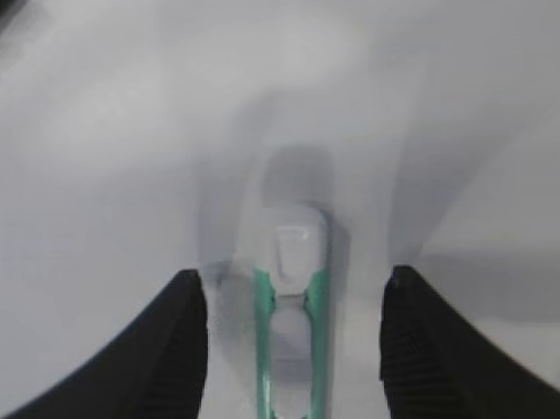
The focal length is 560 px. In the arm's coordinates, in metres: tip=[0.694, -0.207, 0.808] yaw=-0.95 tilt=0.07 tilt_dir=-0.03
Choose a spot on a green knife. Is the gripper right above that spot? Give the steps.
Green knife: at (294, 325)
Spot straight below the gripper: (291, 284)
Offset right in the picture ≈ 0.001 m
Offset up in the picture ≈ -0.007 m
Picture right, in the arm's axes = (cos(yaw), sin(yaw)) = (cos(-0.95), sin(-0.95)) = (0.582, -0.813)
Picture up, in the arm's axes = (-sin(yaw), cos(yaw)) = (0.813, 0.582)
Move = offset right * picture right + offset up * picture up = 0.001 * (0.582, -0.813) + (-0.007) * (0.813, 0.582) = (-0.005, -0.005) m
New position = tip + move = (0.694, -0.207) + (-0.005, -0.005) = (0.689, -0.212) m
Distance to move = sqrt((-0.005)^2 + (-0.005)^2) = 0.007 m
Lined up (within 0.02 m)? 0.007 < 0.02, so yes
